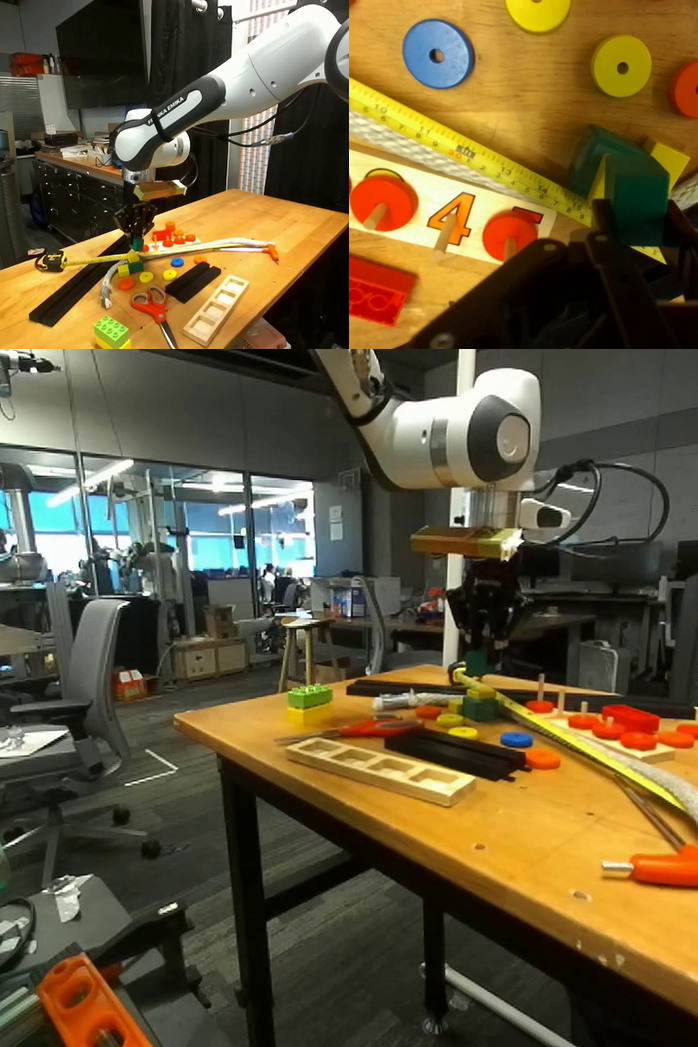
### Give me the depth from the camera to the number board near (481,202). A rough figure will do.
240 mm

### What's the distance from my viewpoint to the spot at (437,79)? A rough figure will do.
213 mm

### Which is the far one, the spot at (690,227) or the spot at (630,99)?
the spot at (630,99)

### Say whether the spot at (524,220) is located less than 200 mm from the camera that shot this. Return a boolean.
false

